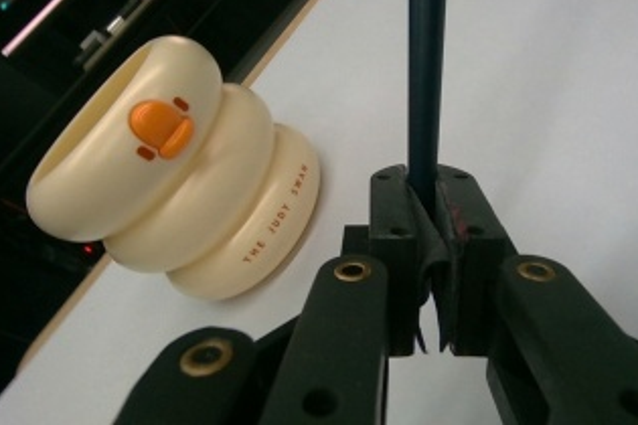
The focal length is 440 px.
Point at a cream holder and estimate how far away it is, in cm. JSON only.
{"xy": [173, 177], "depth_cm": 16.9}
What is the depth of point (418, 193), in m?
0.102
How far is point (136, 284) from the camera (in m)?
0.310
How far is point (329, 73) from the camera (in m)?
0.306
